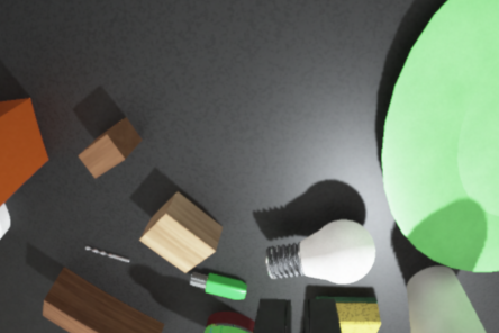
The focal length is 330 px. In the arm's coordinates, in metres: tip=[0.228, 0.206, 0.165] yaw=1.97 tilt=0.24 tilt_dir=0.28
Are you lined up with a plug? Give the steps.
Plug: pixel (219, 285)
Going straight down, the gripper lands at: (303, 159)
Error right in the picture ≈ -0.072 m
Error up in the picture ≈ -0.123 m
Picture right, in the arm's axes = (cos(yaw), sin(yaw)) = (cos(1.97), sin(1.97)) = (-0.389, 0.921)
Picture up, in the arm's axes = (-sin(yaw), cos(yaw)) = (-0.921, -0.389)
Move = error right × picture right + error up × picture up = -0.072 × (-0.389, 0.921) + (-0.123) × (-0.921, -0.389) = (0.141, -0.018) m
New position = tip + move = (0.228, 0.206) + (0.141, -0.018) = (0.369, 0.188) m
Distance to move = √(0.141² + (-0.018)²) = 0.142 m
Lined up (within 0.02 m)? 0.142 ≥ 0.02, so no
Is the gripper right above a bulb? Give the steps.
Bulb: pixel (325, 254)
Going straight down, the gripper lands at: (303, 159)
Error right in the picture ≈ 0.016 m
Error up in the picture ≈ -0.051 m
Picture right, in the arm's axes = (cos(yaw), sin(yaw)) = (cos(1.97), sin(1.97)) = (-0.389, 0.921)
Picture up, in the arm's axes = (-sin(yaw), cos(yaw)) = (-0.921, -0.389)
Move = error right × picture right + error up × picture up = 0.016 × (-0.389, 0.921) + (-0.051) × (-0.921, -0.389) = (0.041, 0.035) m
New position = tip + move = (0.228, 0.206) + (0.041, 0.035) = (0.269, 0.241) m
Distance to move = √(0.041² + 0.035²) = 0.054 m
Lined up (within 0.02 m)? 0.054 ≥ 0.02, so no
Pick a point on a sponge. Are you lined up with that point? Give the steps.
Sponge: pixel (357, 324)
Going straight down, the gripper lands at: (303, 159)
Error right in the picture ≈ 0.051 m
Error up in the picture ≈ -0.151 m
Picture right, in the arm's axes = (cos(yaw), sin(yaw)) = (cos(1.97), sin(1.97)) = (-0.389, 0.921)
Picture up, in the arm's axes = (-sin(yaw), cos(yaw)) = (-0.921, -0.389)
Move = error right × picture right + error up × picture up = 0.051 × (-0.389, 0.921) + (-0.151) × (-0.921, -0.389) = (0.119, 0.106) m
New position = tip + move = (0.228, 0.206) + (0.119, 0.106) = (0.347, 0.312) m
Distance to move = √(0.119² + 0.106²) = 0.159 m
Lined up (within 0.02 m)? 0.159 ≥ 0.02, so no
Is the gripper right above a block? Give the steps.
Block: pixel (182, 233)
Going straight down, the gripper lands at: (303, 159)
Error right in the picture ≈ -0.084 m
Error up in the picture ≈ -0.046 m
Picture right, in the arm's axes = (cos(yaw), sin(yaw)) = (cos(1.97), sin(1.97)) = (-0.389, 0.921)
Picture up, in the arm's axes = (-sin(yaw), cos(yaw)) = (-0.921, -0.389)
Move = error right × picture right + error up × picture up = -0.084 × (-0.389, 0.921) + (-0.046) × (-0.921, -0.389) = (0.075, -0.059) m
New position = tip + move = (0.228, 0.206) + (0.075, -0.059) = (0.303, 0.147) m
Distance to move = √(0.075² + (-0.059)²) = 0.095 m
Lined up (within 0.02 m)? 0.095 ≥ 0.02, so no
